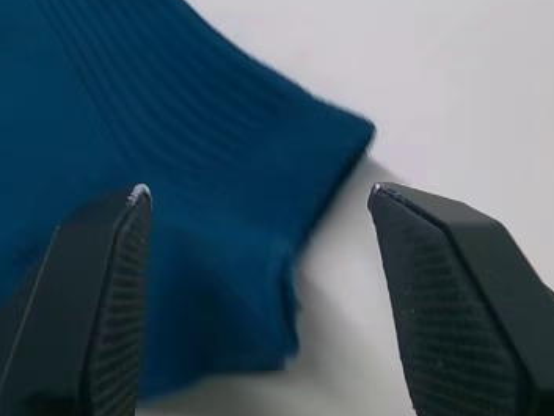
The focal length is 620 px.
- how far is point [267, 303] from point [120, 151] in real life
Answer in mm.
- Around 54 mm.
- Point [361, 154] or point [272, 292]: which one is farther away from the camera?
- The farther one is point [361, 154].
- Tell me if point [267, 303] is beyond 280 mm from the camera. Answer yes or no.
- no
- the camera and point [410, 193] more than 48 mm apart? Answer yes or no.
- yes
